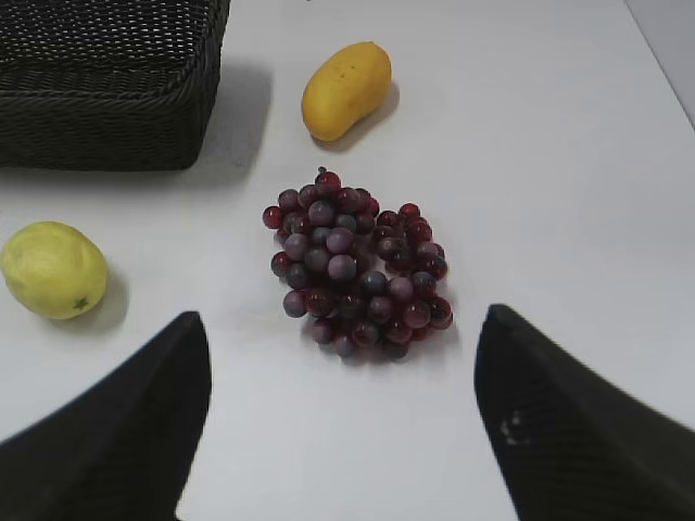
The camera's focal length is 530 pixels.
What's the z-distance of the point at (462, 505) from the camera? Roughly 30.5 cm.
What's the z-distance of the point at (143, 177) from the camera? Roughly 46.7 cm.
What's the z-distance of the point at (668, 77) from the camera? Roughly 52.0 cm.
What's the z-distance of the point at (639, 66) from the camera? Roughly 53.0 cm.
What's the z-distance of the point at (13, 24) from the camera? Roughly 52.1 cm.
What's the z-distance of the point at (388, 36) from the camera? Roughly 57.9 cm.
